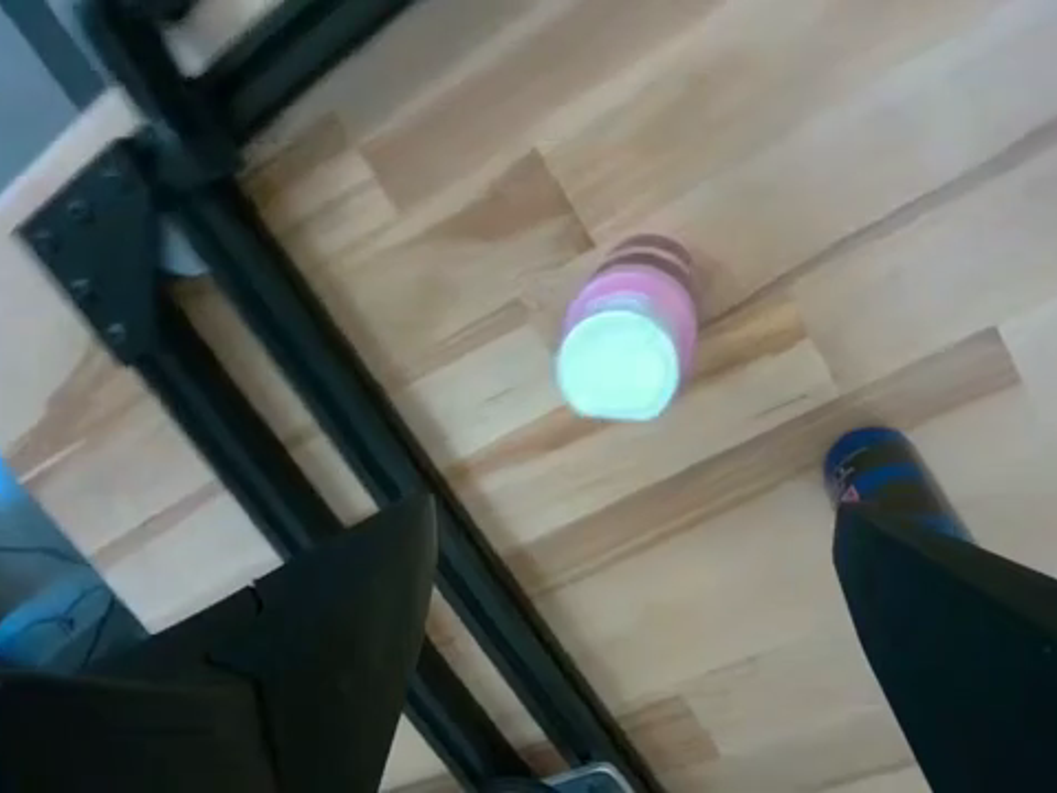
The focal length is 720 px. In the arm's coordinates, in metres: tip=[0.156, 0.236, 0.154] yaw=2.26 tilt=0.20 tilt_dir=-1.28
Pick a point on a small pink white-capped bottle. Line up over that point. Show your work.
Small pink white-capped bottle: at (633, 316)
Where the gripper would land: (662, 429)
Offset right in the image ≈ -0.007 m
Offset up in the image ≈ 0.025 m
Image right, in the arm's axes = (cos(yaw), sin(yaw)) = (cos(2.26), sin(2.26)) = (-0.636, 0.772)
Image up, in the arm's axes = (-sin(yaw), cos(yaw)) = (-0.772, -0.636)
Move = offset right * image right + offset up * image up = -0.007 * (-0.636, 0.772) + 0.025 * (-0.772, -0.636) = (-0.015, -0.021) m
Goal = tip + move = (0.156, 0.236) + (-0.015, -0.021) = (0.141, 0.215) m
Length of the move = sqrt((-0.015)^2 + (-0.021)^2) = 0.026 m
Lined up already (within 0.02 m)? 0.026 >= 0.02, so no
